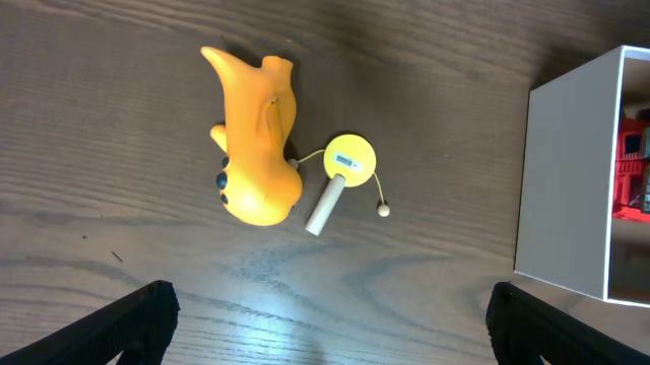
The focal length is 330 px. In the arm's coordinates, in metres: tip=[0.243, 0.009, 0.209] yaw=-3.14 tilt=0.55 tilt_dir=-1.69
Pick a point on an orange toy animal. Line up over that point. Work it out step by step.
Orange toy animal: pixel (258, 180)
Going straight down, the gripper lands at: (308, 239)
Gap right in the picture ~ -0.041 m
Gap up in the picture ~ 0.049 m
Picture right, in the arm's axes = (cos(yaw), sin(yaw)) = (cos(-3.14), sin(-3.14)) = (-1.000, -0.002)
Picture up, in the arm's axes = (-sin(yaw), cos(yaw)) = (0.002, -1.000)
Move = gap right * picture right + gap up * picture up = -0.041 * (-1.000, -0.002) + 0.049 * (0.002, -1.000) = (0.041, -0.049) m
Goal = tip + move = (0.243, 0.009) + (0.041, -0.049) = (0.284, -0.040) m
Length of the move = sqrt(0.041**2 + (-0.049)**2) = 0.064 m
Lined up before the move (within 0.02 m)? 0.064 >= 0.02, so no
